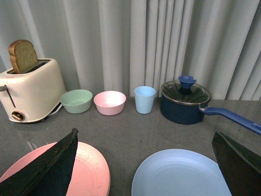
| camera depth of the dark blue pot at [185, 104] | 0.491 m |
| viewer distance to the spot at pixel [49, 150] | 0.079 m |
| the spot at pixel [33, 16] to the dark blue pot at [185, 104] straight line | 0.574 m |
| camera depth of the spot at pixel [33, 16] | 0.541 m |
